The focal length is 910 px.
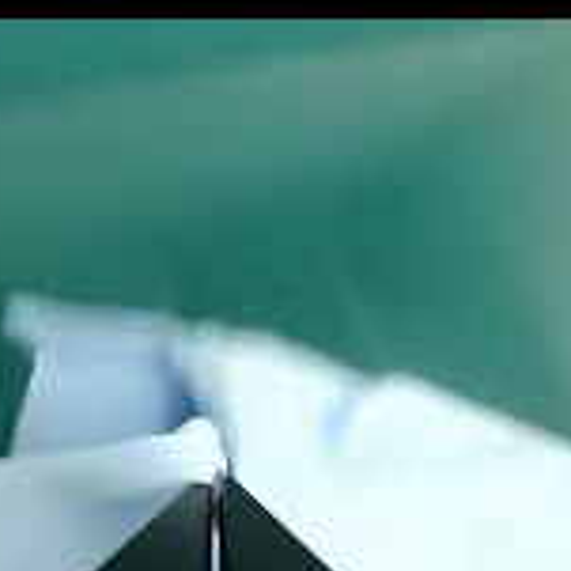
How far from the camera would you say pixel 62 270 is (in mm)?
439

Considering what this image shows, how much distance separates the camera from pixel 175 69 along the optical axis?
53.3 cm

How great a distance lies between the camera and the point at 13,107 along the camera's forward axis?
1.589ft

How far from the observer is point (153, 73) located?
1.729 feet
